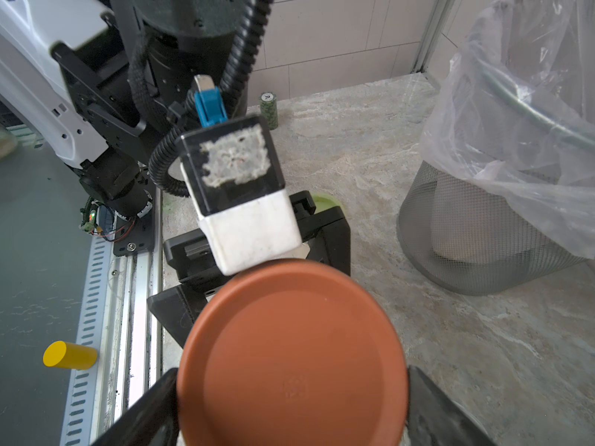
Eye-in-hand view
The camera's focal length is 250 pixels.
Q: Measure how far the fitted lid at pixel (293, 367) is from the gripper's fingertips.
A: The fitted lid at pixel (293, 367) is 1.2 centimeters away.
